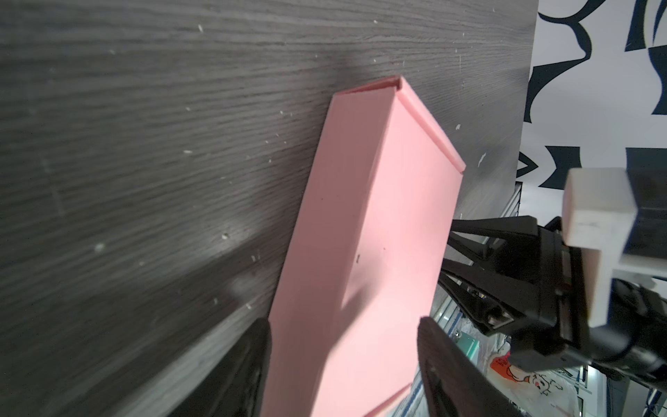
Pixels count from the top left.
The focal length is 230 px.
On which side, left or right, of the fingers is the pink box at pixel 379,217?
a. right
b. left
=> a
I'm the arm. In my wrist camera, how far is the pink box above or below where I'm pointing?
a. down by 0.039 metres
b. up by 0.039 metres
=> b
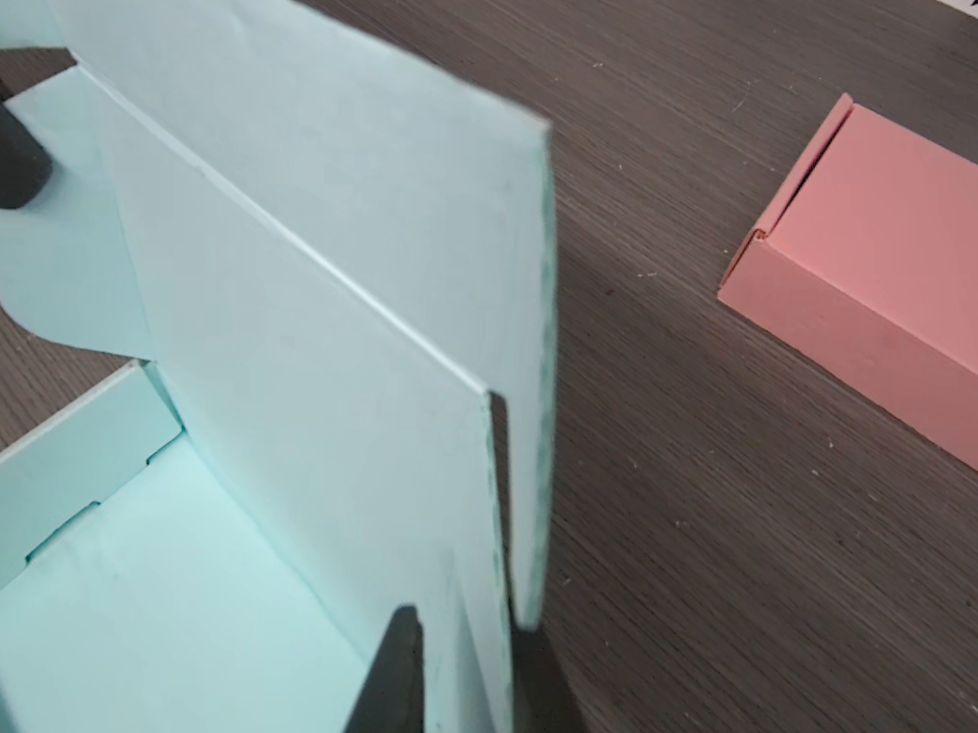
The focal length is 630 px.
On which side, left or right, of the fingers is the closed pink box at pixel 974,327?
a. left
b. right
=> b
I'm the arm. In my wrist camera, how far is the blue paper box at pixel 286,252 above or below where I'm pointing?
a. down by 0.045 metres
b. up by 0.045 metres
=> b
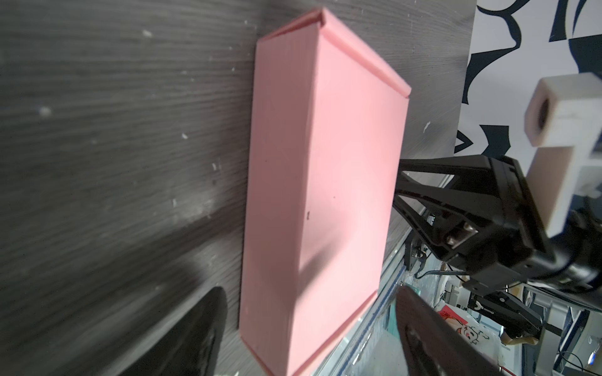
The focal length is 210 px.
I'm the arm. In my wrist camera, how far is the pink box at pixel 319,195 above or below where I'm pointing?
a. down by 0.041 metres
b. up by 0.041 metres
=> b
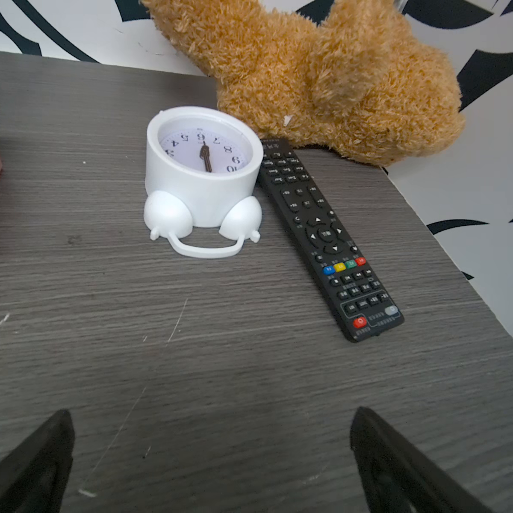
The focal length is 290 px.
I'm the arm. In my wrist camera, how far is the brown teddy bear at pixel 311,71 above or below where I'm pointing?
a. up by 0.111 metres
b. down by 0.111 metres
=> a
